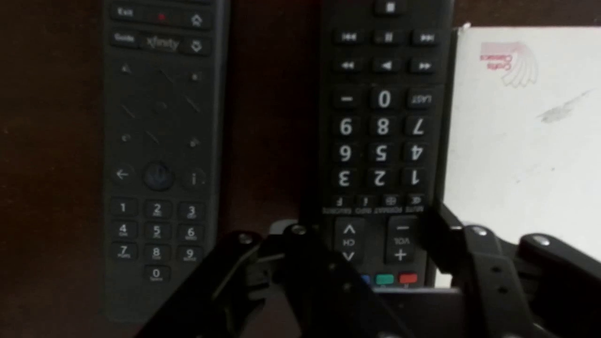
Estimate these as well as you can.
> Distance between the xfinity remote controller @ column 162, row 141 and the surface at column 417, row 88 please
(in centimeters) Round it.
10
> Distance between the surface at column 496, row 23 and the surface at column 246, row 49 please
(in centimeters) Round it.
11
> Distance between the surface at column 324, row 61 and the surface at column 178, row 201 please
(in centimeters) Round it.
8
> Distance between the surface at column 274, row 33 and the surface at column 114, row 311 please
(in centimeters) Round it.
14
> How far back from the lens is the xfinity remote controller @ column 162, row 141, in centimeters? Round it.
13
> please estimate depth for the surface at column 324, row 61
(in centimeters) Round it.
13
